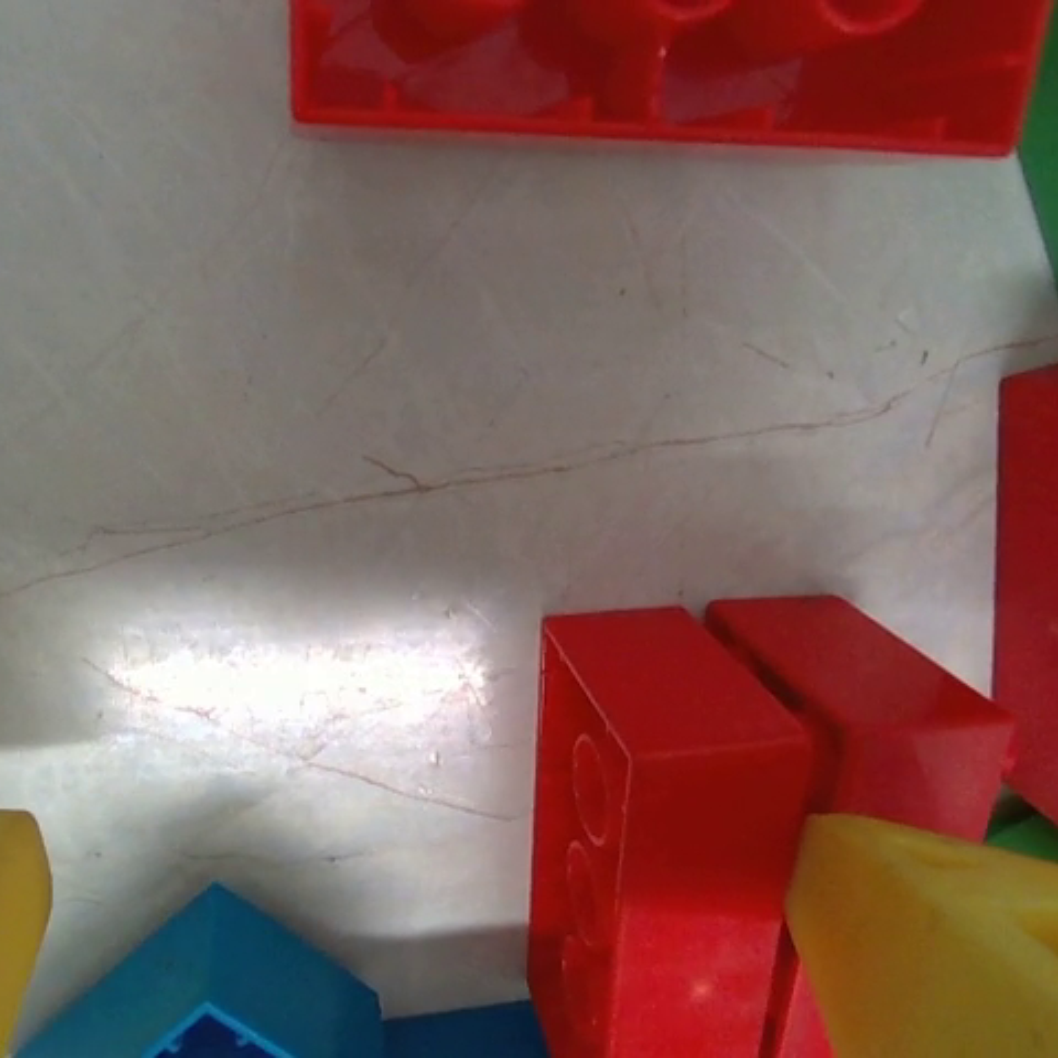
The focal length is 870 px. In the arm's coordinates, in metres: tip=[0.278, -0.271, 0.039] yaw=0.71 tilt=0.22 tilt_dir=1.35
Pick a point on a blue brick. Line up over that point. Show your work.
Blue brick: pixel (225, 981)
Spot straight below the gripper: (385, 741)
Error right in the image ~ -0.023 m
Error up in the image ~ -0.019 m
Image right, in the arm's axes = (cos(yaw), sin(yaw)) = (cos(0.71), sin(0.71)) = (0.758, 0.652)
Image up, in the arm's axes = (-sin(yaw), cos(yaw)) = (-0.652, 0.758)
Move = error right * image right + error up * image up = -0.023 * (0.758, 0.652) + (-0.019) * (-0.652, 0.758) = (-0.005, -0.029) m
New position = tip + move = (0.278, -0.271) + (-0.005, -0.029) = (0.273, -0.300) m
Length of the move = sqrt((-0.005)**2 + (-0.029)**2) = 0.029 m
Already lined up (within 0.02 m)? 0.029 >= 0.02, so no
